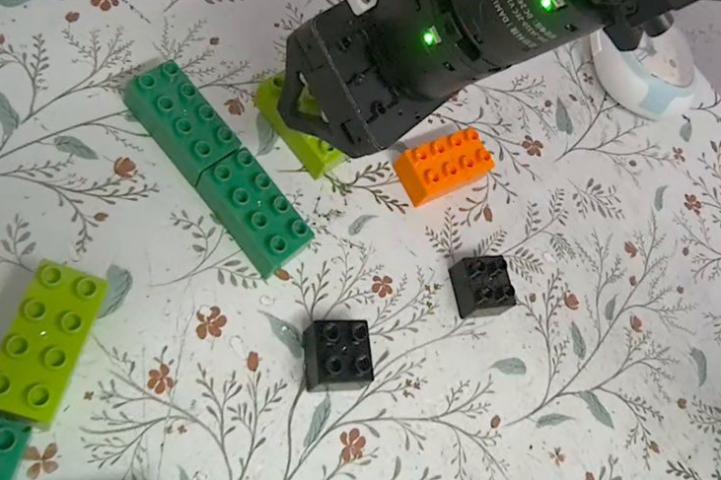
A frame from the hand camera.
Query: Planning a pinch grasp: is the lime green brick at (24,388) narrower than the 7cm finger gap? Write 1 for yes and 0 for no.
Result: 1
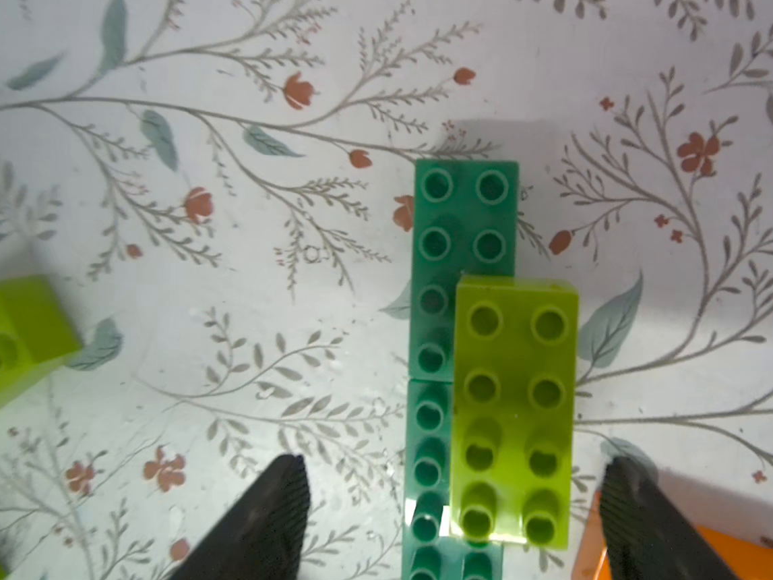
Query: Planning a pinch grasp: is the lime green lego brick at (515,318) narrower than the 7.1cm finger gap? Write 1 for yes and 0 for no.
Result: 1
